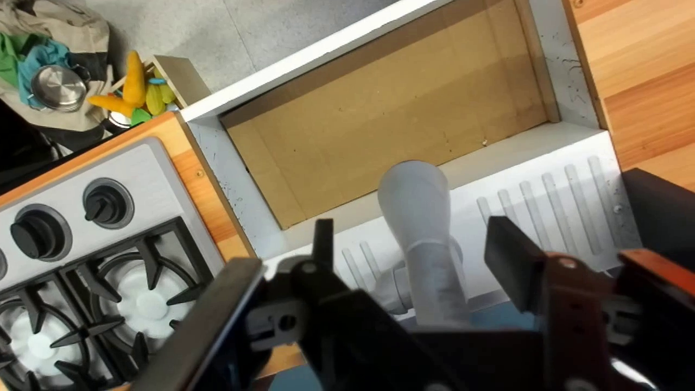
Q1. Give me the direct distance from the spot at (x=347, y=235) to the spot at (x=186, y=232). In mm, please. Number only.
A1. 147

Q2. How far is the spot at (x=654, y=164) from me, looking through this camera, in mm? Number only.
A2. 311

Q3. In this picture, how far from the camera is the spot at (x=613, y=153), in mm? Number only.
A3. 313

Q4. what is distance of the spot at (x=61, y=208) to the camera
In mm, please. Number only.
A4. 373

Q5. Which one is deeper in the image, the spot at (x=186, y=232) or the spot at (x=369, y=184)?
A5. spot at (x=369, y=184)

